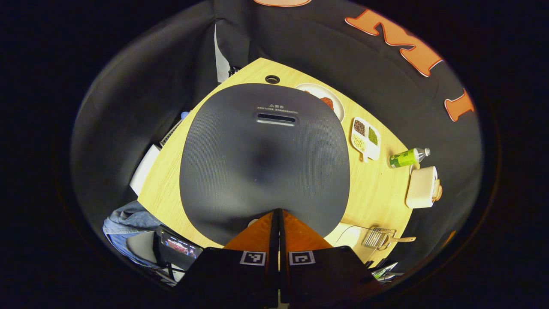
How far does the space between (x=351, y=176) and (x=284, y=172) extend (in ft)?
1.06

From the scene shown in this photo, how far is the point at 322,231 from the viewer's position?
140mm

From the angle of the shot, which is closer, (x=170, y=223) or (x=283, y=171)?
(x=283, y=171)

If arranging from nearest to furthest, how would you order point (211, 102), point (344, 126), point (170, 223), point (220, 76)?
point (211, 102), point (170, 223), point (344, 126), point (220, 76)

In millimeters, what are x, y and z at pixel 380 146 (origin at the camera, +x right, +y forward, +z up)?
(447, 451, 42)

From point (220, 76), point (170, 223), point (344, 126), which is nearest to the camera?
point (170, 223)

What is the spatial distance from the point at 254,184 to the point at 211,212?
0.196ft

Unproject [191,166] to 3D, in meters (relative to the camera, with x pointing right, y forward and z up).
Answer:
(-0.091, 0.130, -0.013)

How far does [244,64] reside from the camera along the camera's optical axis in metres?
0.80

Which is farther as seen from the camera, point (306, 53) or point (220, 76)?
point (220, 76)

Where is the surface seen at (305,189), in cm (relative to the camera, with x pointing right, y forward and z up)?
(3.5, 14.7, -4.3)

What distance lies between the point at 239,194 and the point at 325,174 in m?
0.10

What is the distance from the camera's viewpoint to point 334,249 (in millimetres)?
62

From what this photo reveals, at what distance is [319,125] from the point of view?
16.7cm

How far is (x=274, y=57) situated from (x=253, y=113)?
0.66 meters

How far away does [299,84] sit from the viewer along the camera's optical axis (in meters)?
0.45

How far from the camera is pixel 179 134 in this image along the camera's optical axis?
33.1 cm

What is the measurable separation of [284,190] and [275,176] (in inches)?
0.81

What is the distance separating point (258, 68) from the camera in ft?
1.55

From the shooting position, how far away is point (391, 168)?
1.430ft

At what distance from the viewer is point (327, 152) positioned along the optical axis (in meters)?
0.16

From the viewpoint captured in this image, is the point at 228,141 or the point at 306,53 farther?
the point at 306,53

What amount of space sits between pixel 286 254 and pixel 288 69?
67.2 centimetres
